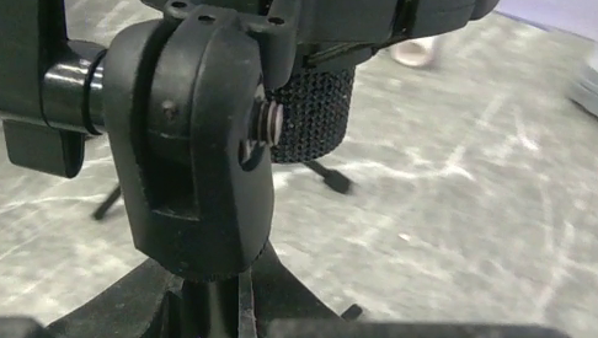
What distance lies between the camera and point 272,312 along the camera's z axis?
0.082 metres

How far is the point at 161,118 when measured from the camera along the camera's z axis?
0.067 metres

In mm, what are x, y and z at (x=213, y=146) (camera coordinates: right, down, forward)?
(-11, -3, 68)

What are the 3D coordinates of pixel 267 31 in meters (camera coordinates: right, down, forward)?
(-0.005, -0.020, 0.079)

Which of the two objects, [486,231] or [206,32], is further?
[486,231]

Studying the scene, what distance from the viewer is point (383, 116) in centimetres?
46.0

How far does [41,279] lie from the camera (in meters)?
0.358

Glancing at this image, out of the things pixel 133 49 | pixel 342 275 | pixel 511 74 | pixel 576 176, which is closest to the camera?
pixel 133 49

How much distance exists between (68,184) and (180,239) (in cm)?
35.8

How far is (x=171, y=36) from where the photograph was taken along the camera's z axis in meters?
0.070

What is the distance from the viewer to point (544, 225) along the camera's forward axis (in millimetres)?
415

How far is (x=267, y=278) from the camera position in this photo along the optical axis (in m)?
0.098

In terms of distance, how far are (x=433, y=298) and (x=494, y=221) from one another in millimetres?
81

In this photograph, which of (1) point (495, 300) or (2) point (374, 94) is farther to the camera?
(2) point (374, 94)

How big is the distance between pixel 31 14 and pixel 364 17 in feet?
0.181

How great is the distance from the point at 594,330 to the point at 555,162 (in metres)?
0.133

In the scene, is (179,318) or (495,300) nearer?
(179,318)

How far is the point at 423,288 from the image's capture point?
37.9 cm

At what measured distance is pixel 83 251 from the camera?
14.64 inches

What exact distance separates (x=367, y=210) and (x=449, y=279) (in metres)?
0.075

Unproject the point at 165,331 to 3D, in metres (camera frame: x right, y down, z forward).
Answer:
(-0.020, 0.024, 0.077)

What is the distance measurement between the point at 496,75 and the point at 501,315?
0.222 m

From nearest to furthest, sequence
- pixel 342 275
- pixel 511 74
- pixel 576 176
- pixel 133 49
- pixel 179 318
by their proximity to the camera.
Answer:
pixel 133 49 → pixel 179 318 → pixel 342 275 → pixel 576 176 → pixel 511 74
